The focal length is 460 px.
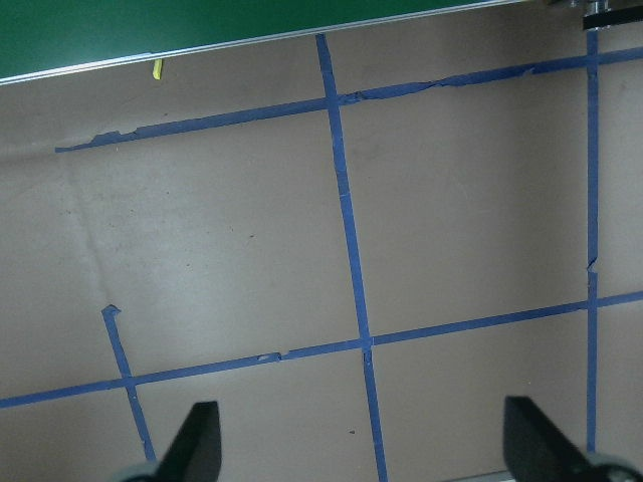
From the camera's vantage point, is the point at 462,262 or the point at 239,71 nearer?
the point at 239,71

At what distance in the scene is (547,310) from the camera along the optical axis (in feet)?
1.601

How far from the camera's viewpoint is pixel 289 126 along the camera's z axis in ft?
1.390

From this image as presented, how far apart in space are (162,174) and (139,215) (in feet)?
0.150

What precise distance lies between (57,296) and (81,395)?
4.37 inches

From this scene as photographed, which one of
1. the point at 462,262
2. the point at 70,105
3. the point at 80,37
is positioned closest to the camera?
the point at 80,37

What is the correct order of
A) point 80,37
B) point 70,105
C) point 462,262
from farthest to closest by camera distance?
point 462,262 > point 70,105 > point 80,37

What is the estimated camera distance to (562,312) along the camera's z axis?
0.490 m

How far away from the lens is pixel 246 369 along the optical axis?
0.486 metres

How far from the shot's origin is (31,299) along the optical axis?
0.453m

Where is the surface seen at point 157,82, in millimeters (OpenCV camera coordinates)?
(-148, -139, 407)

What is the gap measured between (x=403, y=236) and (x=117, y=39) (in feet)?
0.964

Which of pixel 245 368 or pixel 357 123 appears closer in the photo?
pixel 357 123

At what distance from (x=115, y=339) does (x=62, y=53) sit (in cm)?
27.4

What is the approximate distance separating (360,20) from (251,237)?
0.709ft

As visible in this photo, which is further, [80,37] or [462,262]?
[462,262]

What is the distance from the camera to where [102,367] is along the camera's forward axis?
18.76 inches

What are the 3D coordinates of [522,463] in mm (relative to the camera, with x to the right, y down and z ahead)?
(55, 63, 130)

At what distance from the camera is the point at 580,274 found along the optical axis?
0.480m

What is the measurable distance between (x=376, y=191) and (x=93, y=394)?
1.178 feet

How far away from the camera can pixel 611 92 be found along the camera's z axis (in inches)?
17.03

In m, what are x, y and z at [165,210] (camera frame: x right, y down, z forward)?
(-0.151, -0.028, 0.437)

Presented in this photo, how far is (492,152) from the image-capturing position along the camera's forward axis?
441 millimetres
